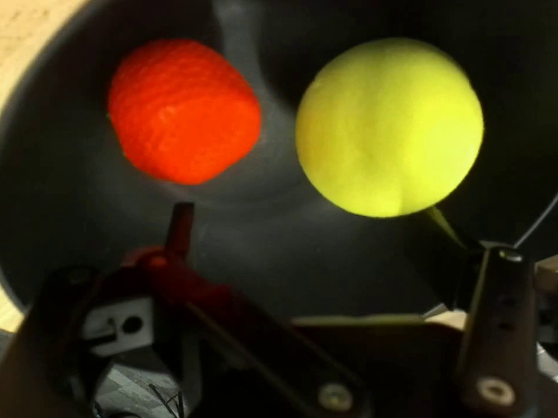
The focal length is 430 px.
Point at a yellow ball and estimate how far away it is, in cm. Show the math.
Location: (389, 127)
Edges: (347, 51), (429, 206)
Span in the image = √((429 - 347)² + (206 - 51)²) = 175 px
Physical span ≈ 5.4 cm
Distance from the camera = focal length × physical span / span in the image = 430 × 5.4 / 175 = 13.3 cm
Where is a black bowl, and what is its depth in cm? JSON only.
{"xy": [312, 258], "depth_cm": 20.4}
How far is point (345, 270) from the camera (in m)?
0.201
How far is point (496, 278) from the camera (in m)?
0.096
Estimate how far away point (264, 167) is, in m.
0.188
